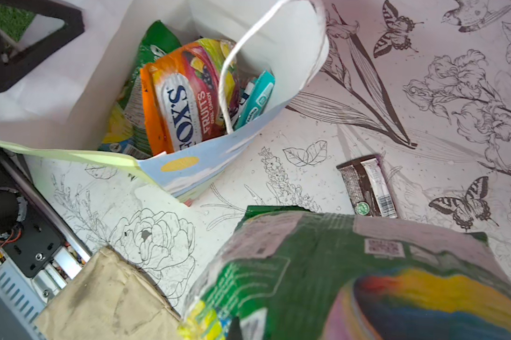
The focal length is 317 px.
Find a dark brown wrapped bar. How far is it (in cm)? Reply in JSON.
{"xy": [369, 188], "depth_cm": 44.0}
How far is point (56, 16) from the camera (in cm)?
22.9
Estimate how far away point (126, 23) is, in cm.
29.9
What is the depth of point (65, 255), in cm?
47.0
